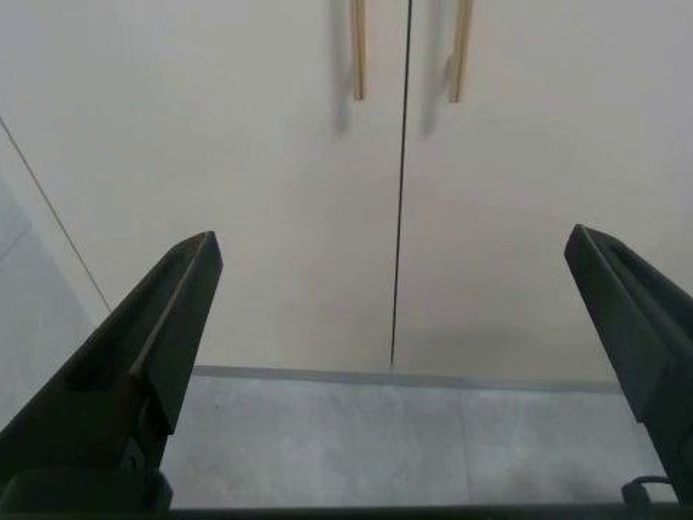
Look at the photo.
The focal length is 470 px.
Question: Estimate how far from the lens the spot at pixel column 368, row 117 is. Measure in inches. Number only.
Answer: 17.2

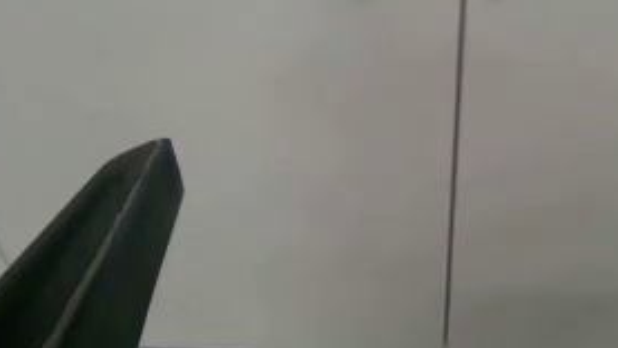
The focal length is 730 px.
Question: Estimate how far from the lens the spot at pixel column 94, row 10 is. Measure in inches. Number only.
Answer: 19.3

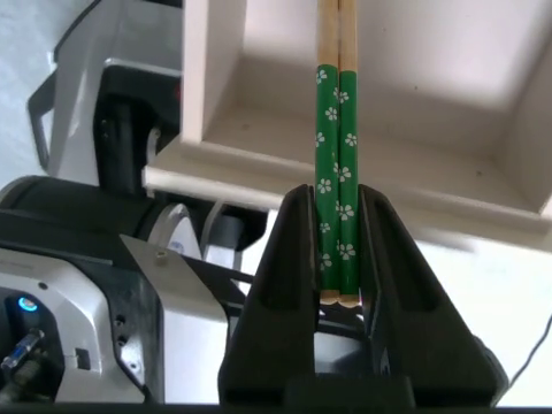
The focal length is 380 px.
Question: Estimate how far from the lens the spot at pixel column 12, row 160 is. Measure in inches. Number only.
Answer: 42.9

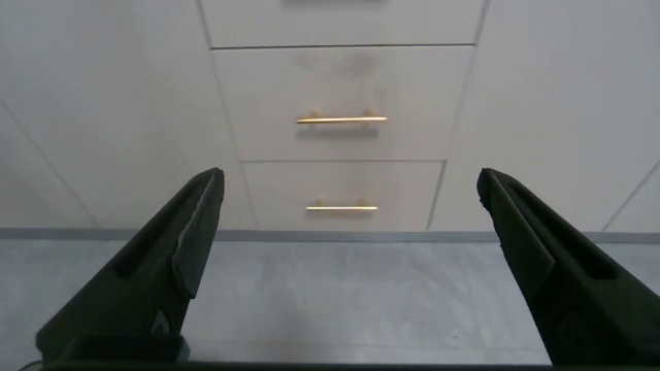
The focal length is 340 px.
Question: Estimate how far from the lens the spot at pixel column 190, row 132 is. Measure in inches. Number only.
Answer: 25.8

